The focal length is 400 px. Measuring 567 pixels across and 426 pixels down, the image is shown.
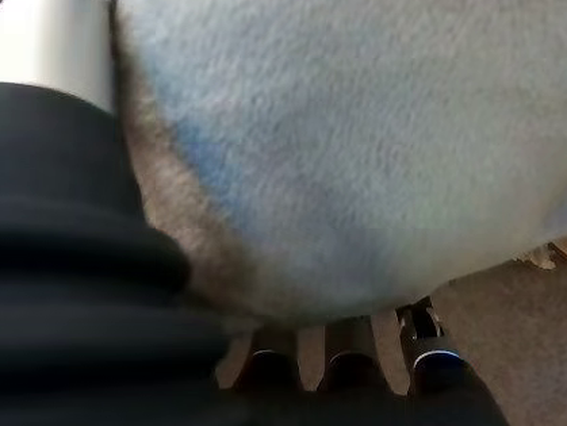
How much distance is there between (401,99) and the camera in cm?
8.2

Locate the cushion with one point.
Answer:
(437, 85)

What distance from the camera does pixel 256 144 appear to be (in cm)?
8.2

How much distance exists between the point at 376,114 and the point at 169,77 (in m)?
0.042

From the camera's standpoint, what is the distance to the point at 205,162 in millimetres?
83

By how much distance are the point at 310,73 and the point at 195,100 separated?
0.023 m

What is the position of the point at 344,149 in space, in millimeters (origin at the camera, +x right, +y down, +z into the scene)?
(13, -13, 84)

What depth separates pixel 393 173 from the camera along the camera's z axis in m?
0.088

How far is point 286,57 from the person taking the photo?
0.249 ft

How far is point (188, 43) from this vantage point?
0.075 meters

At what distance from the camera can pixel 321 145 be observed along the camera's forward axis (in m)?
0.083

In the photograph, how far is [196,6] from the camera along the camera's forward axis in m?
0.073

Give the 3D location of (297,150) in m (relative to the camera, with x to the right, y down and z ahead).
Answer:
(0.003, -0.013, 0.083)
